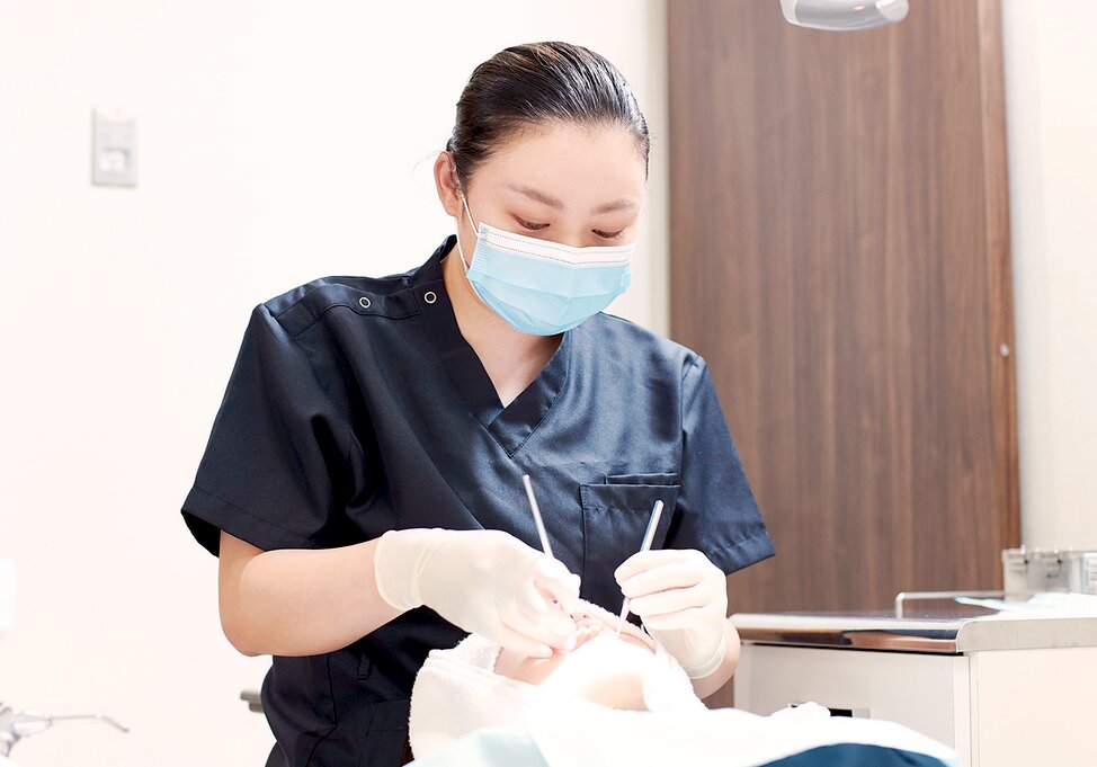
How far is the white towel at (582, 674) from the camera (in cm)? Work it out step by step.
Endpoints: (408, 721), (687, 674)
Physical size ≈ 22.1 cm
Apparent size = sqrt((687 - 408)^2 + (721 - 674)^2) = 283 px
Focal length ≈ 1240 px
Distance = focal length * physical size / apparent size = 1240 * 22.1 / 283 = 96.8 cm
